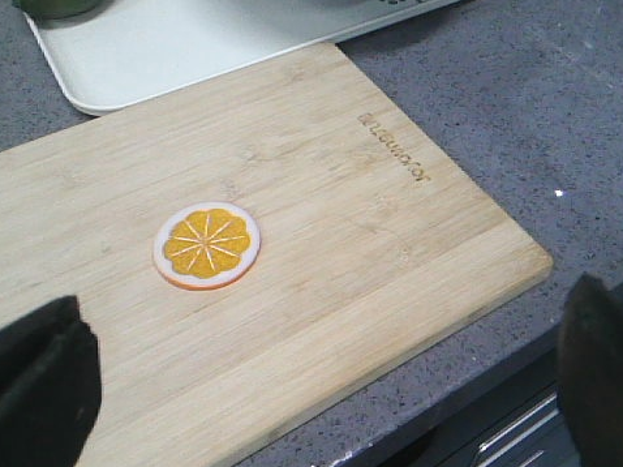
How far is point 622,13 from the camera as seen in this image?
1.660ft

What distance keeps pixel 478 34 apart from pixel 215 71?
0.207m

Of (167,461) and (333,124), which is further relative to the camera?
(333,124)

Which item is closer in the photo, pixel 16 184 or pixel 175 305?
pixel 175 305

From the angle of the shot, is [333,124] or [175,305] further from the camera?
[333,124]

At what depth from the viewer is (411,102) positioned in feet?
1.459

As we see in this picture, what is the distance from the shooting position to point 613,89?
1.466 ft

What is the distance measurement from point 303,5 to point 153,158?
207 millimetres

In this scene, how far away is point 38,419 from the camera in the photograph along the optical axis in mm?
84

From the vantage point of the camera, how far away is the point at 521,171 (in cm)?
40.0

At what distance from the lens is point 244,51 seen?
483 mm

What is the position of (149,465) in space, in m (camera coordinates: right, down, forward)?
(-0.069, 0.099, 0.284)

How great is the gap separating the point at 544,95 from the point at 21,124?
1.181ft

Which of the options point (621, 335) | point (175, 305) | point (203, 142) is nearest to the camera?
point (621, 335)

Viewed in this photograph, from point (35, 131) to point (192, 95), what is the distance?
10.5cm

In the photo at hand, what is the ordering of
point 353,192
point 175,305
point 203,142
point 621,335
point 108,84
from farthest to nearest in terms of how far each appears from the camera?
point 108,84, point 203,142, point 353,192, point 175,305, point 621,335

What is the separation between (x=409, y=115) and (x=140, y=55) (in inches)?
8.18

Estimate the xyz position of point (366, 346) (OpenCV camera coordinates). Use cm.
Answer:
(2.7, 5.5, 31.6)

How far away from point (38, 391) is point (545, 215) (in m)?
0.342

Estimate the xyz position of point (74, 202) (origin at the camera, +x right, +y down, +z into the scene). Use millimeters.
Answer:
(-135, -18, 376)

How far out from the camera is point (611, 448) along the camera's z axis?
0.085m

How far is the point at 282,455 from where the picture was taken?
29.4 centimetres

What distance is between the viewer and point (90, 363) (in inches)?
3.87
